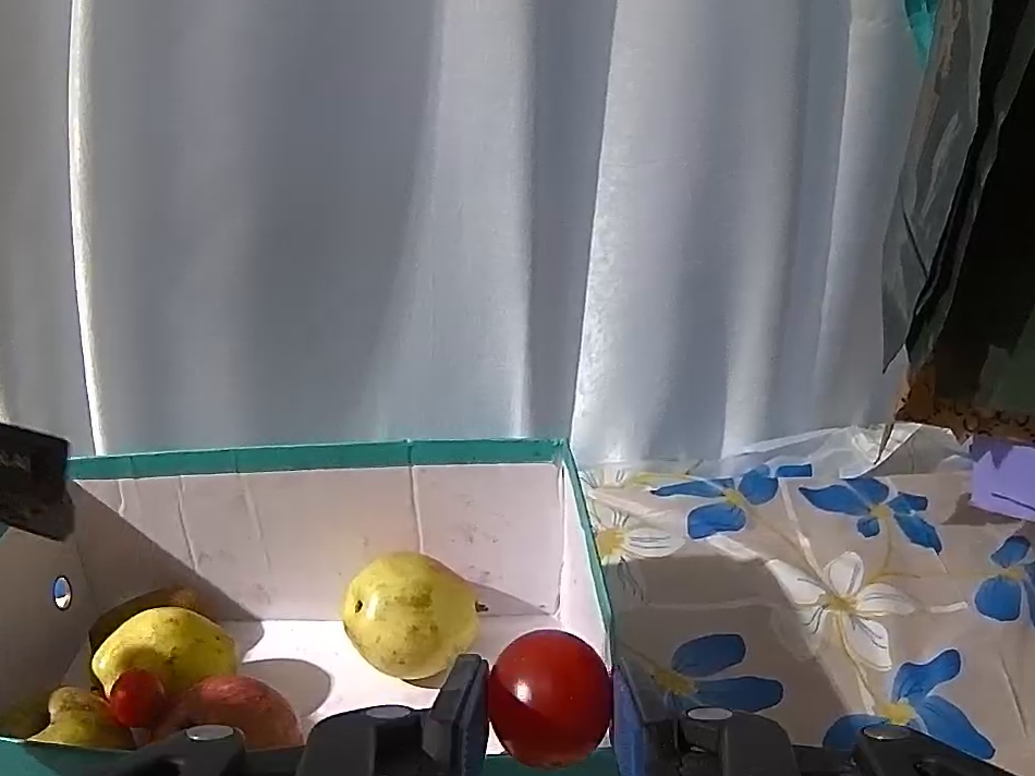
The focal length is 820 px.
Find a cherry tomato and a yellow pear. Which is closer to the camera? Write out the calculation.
Cherry tomato: at (548, 691), depth ≈ 13.2 cm
Yellow pear: at (410, 617), depth ≈ 37.4 cm
Compare the depths: 13.2 < 37.4
Closer: cherry tomato
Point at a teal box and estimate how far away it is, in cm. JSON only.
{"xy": [270, 533], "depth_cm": 41.3}
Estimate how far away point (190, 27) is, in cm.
39.2
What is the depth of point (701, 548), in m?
0.50
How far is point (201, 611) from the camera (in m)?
0.40
